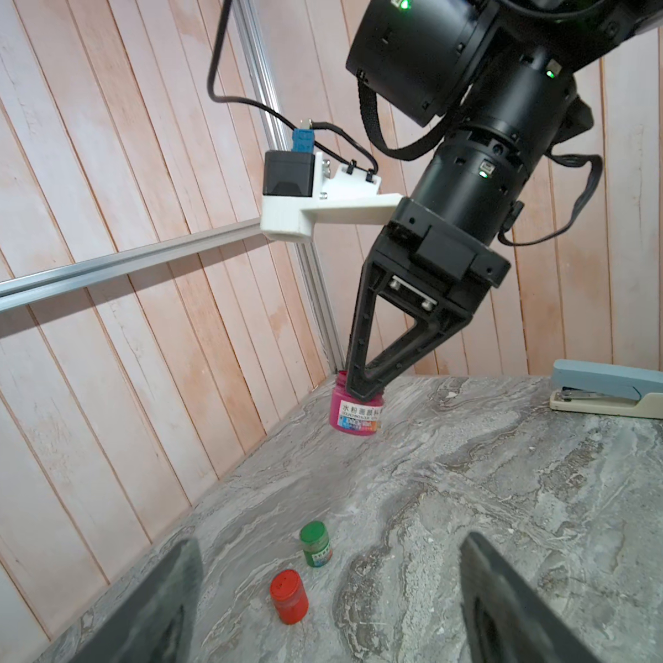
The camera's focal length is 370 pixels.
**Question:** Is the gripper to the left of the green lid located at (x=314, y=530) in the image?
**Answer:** No.

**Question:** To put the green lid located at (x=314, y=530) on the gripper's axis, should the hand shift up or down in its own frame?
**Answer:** Down.

